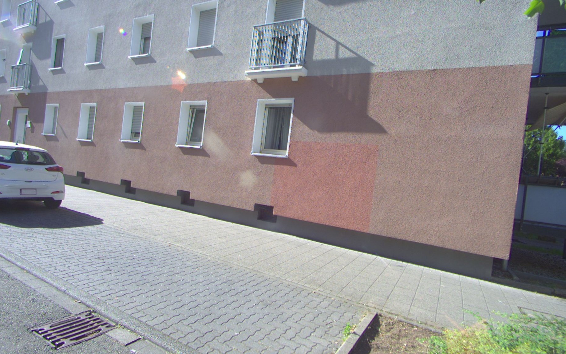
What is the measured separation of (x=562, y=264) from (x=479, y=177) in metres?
4.10

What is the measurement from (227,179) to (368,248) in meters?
4.05

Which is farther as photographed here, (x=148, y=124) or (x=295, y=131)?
(x=148, y=124)

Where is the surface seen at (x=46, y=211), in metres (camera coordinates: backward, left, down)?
(-7.30, 5.68, 0.79)

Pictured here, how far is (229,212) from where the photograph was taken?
8.40 metres

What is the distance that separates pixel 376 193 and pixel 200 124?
6219 mm

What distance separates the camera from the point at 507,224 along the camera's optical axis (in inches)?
206

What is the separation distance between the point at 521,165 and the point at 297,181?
4.28m

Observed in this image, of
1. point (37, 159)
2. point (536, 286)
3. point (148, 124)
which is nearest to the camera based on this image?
point (536, 286)

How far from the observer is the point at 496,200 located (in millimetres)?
5319

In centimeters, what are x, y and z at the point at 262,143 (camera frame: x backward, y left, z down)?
(-822, 56, -87)

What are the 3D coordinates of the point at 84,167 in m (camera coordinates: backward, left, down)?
(-11.68, 7.63, -0.34)

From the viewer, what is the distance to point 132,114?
35.8 feet

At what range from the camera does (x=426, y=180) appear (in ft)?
19.3

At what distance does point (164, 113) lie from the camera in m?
9.67

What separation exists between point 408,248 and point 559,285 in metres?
2.58

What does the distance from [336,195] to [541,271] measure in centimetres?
438

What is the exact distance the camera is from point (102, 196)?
10.5 metres

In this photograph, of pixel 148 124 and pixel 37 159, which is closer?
pixel 37 159

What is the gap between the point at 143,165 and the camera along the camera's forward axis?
10.0 m

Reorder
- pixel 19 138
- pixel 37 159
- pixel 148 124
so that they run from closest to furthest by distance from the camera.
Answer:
pixel 37 159, pixel 148 124, pixel 19 138

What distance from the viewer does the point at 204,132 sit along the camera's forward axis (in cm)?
877
